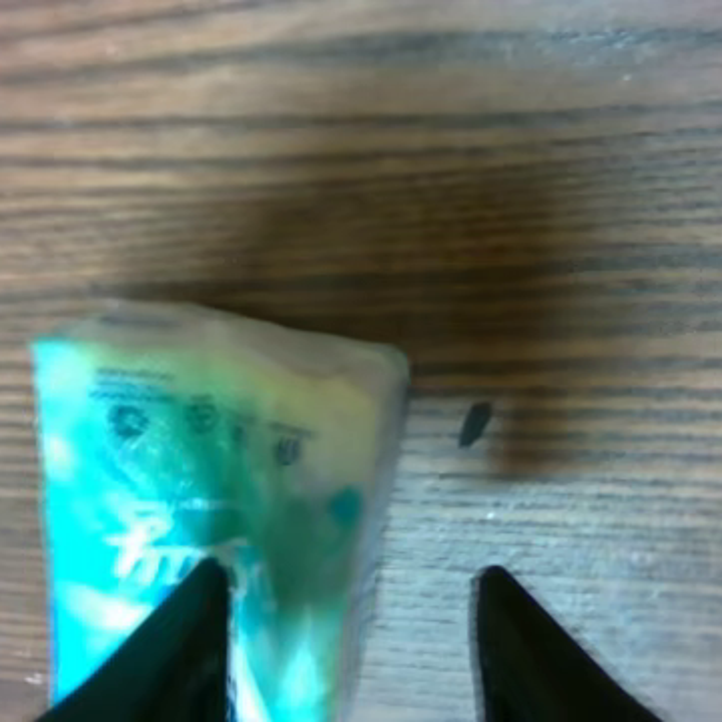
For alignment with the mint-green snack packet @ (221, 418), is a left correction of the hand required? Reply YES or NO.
YES

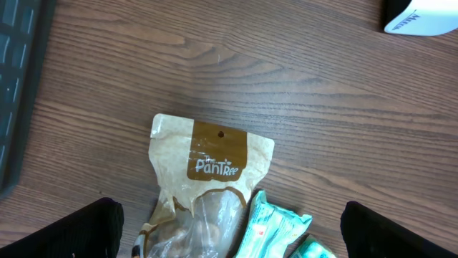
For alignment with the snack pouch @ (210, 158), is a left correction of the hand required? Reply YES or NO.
YES

